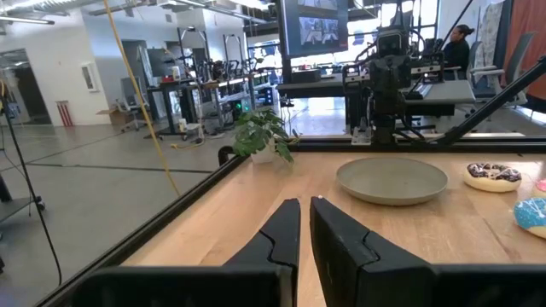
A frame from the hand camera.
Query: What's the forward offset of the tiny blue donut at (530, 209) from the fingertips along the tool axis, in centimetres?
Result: Approximately 22.0 cm.
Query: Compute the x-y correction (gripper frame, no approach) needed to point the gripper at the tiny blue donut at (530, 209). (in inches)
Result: 12.8 in to the right, 5.2 in down.
